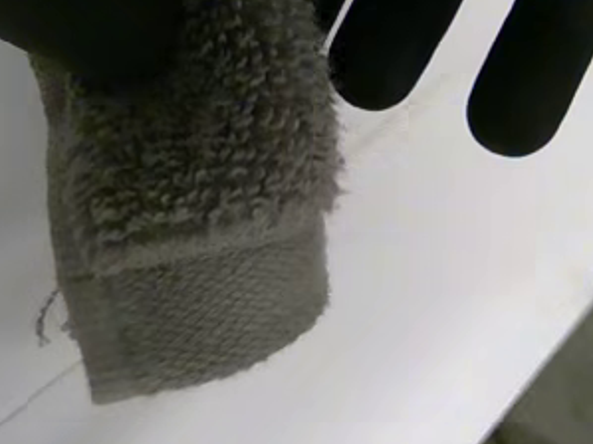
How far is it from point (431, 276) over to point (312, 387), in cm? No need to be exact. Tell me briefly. The distance separating point (431, 276) and point (312, 387) is roughly 6 centimeters.
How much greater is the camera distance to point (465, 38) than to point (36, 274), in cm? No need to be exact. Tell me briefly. In this image, point (465, 38) is behind point (36, 274) by roughly 8 centimeters.
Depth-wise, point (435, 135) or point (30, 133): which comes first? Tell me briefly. Checking point (435, 135) against point (30, 133), the one with less depth is point (30, 133).
